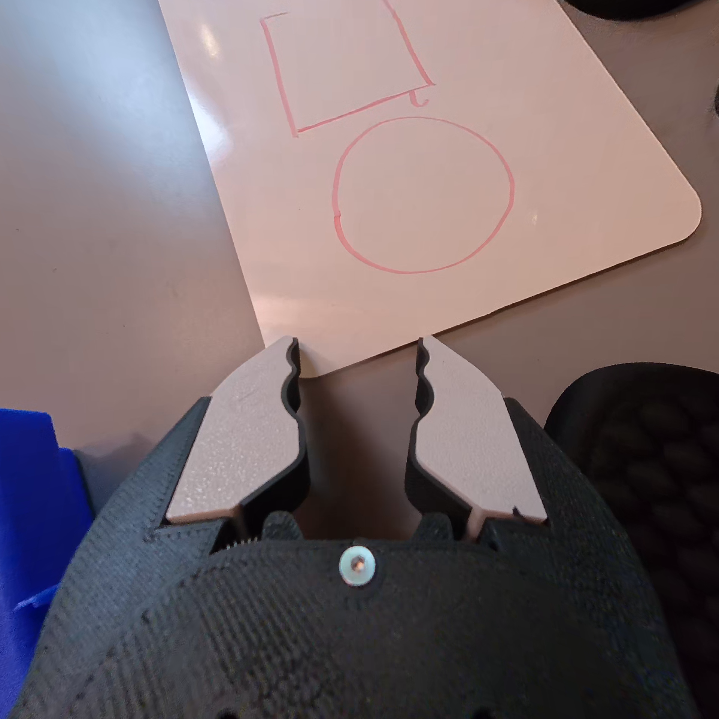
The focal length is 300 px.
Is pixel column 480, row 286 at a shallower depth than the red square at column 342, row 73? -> yes
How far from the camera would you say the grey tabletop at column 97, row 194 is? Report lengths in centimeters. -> 17.3
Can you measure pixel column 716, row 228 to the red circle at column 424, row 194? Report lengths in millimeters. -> 147
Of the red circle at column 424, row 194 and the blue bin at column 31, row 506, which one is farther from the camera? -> red circle
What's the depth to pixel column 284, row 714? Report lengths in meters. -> 0.036
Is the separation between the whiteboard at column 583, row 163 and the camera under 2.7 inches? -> no
